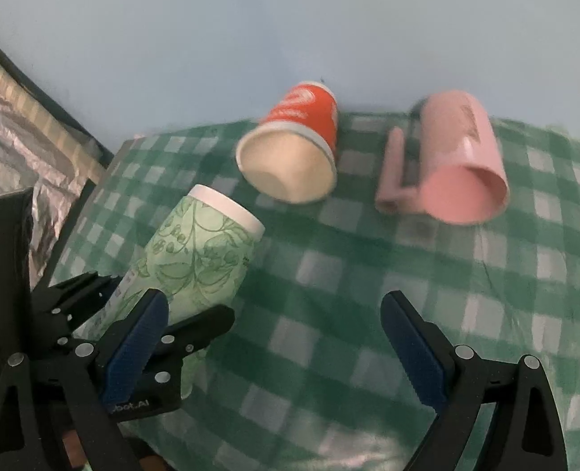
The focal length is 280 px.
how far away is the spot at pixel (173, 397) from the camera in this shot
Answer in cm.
10.0 cm
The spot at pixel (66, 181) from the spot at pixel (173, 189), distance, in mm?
396 mm
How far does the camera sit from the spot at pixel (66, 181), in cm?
47.5 cm
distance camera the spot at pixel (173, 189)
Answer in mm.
330 mm
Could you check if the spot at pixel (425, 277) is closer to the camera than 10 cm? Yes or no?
no
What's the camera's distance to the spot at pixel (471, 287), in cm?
17.8 cm
